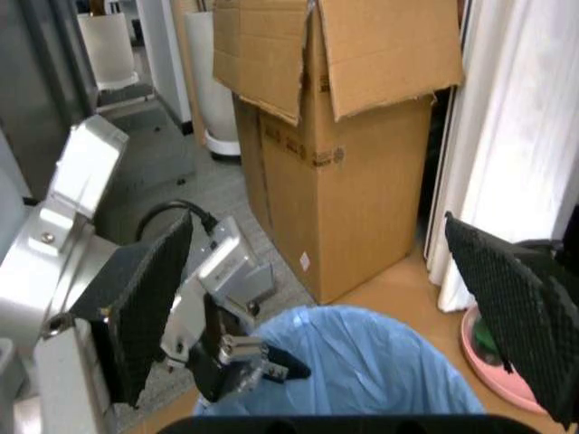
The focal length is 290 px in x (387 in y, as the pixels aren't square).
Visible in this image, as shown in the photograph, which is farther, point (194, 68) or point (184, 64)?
point (184, 64)

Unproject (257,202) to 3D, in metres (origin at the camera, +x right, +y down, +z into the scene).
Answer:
(-0.098, -0.041, 1.001)

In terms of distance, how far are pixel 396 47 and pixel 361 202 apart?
26.2 centimetres

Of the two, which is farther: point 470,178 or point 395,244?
point 395,244

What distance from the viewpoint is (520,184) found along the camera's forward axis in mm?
566

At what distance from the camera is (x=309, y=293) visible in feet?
2.579

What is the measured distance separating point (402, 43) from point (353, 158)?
190mm

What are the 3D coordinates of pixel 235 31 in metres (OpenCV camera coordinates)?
(-0.126, -0.355, 0.728)

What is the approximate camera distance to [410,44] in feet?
1.813

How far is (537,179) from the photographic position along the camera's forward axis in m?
0.551

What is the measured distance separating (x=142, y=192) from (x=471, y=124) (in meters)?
1.250

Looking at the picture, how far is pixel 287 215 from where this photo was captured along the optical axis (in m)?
0.790

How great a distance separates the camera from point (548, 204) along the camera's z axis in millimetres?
558

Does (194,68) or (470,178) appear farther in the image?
(194,68)

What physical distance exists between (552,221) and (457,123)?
0.231 m

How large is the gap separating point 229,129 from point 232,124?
25mm

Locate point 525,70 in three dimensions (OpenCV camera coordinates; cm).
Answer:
(42.4, -19.6, 50.4)

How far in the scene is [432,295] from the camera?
2.475 ft

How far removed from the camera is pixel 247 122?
874 mm

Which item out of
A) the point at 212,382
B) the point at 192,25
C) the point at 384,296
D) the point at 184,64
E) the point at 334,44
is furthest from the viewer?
the point at 184,64

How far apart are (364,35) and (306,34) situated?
4.07 inches

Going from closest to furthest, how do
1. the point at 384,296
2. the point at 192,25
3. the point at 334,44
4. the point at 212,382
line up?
the point at 212,382 < the point at 334,44 < the point at 384,296 < the point at 192,25

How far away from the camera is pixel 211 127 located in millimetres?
1319
